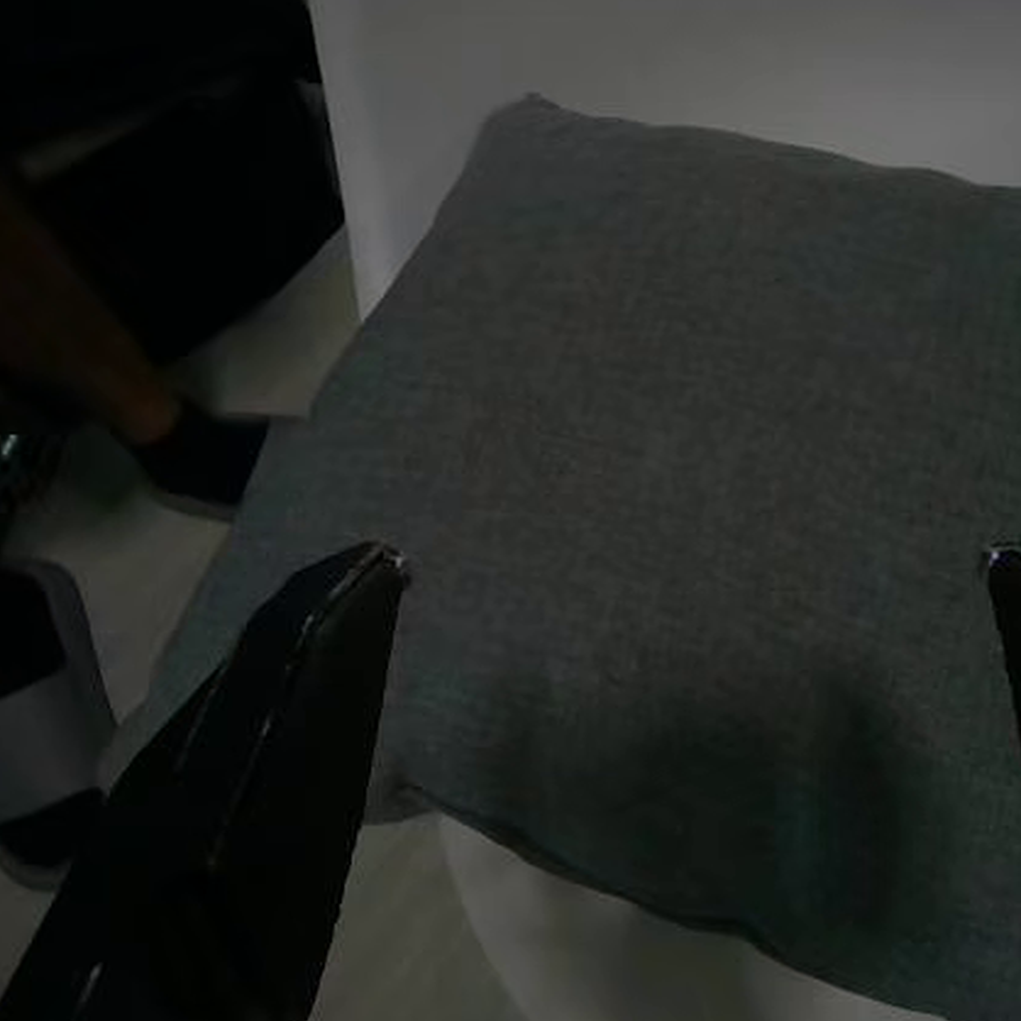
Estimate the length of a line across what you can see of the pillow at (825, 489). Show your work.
Real size ≈ 21.3 cm
Edge pixels: (754, 940), (876, 168)
Size in pixels = √((876 - 754)² + (940 - 168)²) = 782 px
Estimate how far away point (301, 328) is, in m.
0.954
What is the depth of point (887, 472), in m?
0.239
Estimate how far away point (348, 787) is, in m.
0.095
